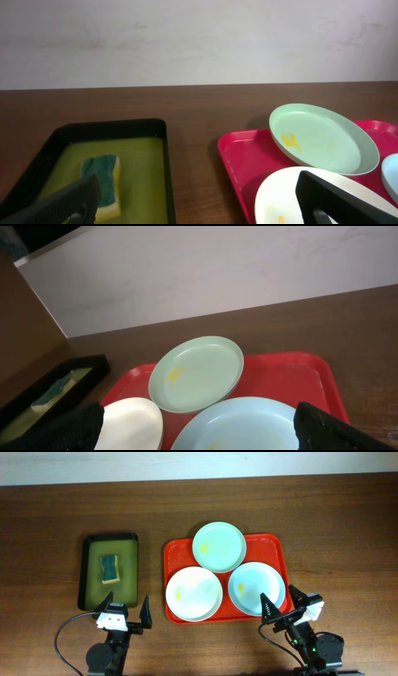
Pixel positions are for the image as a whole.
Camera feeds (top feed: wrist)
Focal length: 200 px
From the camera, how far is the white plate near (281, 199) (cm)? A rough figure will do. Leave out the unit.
28

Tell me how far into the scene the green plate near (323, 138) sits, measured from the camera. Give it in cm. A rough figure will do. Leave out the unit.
40

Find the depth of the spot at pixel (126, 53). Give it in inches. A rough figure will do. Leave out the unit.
22

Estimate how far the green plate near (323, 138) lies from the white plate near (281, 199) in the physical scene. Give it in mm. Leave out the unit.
194

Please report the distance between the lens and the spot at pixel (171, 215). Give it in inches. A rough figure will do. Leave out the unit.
10

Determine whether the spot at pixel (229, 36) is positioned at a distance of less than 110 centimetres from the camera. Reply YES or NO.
YES.

